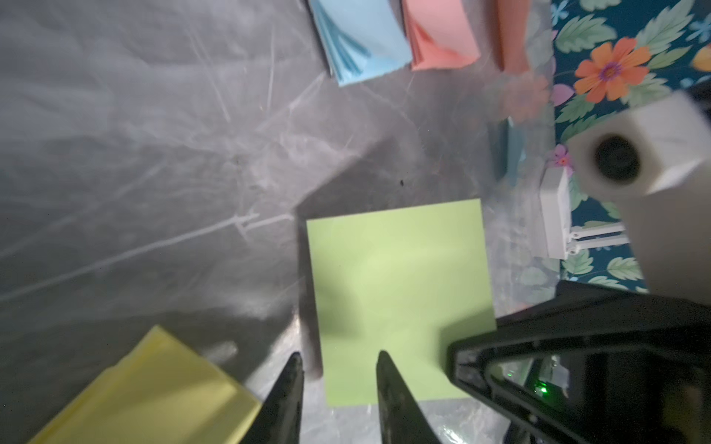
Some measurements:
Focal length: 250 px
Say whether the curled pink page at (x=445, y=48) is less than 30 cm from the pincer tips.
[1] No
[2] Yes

[2] Yes

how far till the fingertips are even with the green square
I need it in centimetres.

1.4 cm

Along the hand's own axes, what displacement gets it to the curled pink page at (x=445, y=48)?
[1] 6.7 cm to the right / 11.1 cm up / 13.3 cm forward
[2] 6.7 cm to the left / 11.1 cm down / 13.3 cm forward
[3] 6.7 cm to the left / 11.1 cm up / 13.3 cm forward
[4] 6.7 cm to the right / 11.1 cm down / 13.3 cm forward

[1] 6.7 cm to the right / 11.1 cm up / 13.3 cm forward

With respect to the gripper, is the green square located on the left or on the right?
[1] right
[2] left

[1] right

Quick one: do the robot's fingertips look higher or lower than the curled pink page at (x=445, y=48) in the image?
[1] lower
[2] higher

[1] lower

